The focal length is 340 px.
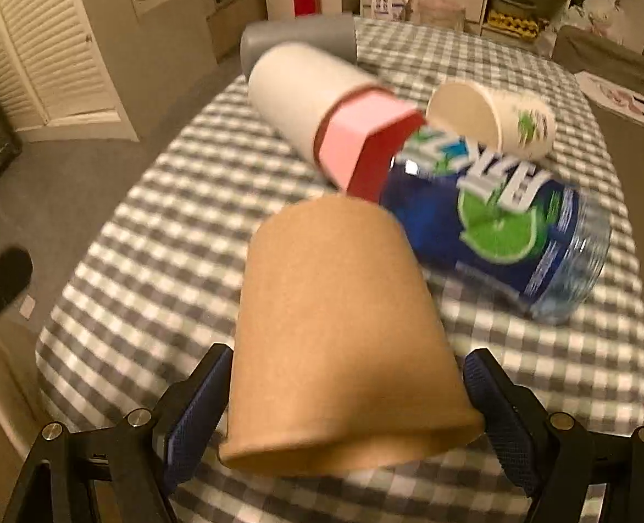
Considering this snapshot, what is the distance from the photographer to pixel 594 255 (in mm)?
111

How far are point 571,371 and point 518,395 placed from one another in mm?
108

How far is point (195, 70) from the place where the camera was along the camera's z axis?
126.9 centimetres

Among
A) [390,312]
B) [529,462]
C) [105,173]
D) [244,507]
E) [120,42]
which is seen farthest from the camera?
[105,173]

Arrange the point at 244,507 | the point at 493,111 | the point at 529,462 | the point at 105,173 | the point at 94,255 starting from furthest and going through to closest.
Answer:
the point at 105,173 > the point at 94,255 > the point at 493,111 > the point at 244,507 > the point at 529,462

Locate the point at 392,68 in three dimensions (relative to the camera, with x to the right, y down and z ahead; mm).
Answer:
(69, -201, 305)

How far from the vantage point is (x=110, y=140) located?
45.34 inches

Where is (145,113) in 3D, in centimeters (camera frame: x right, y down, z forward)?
(-69.2, -56.1, 108.3)

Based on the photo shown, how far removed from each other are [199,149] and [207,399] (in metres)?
0.221

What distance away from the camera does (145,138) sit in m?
1.114

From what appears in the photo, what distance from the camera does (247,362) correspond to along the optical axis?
0.299 feet

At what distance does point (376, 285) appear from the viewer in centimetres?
9.7

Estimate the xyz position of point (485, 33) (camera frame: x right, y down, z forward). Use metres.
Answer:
(0.885, -1.285, 1.410)

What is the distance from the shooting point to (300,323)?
0.090 metres

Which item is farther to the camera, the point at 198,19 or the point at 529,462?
the point at 198,19

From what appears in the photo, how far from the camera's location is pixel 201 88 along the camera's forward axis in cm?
126.9

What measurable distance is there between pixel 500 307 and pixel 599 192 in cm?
15.7

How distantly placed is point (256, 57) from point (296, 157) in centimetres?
10.9

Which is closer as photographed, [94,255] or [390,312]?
[390,312]

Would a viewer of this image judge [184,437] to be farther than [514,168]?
No

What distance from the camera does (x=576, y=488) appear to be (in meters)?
0.041

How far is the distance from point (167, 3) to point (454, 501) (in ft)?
5.032

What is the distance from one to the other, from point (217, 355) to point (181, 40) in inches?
58.53
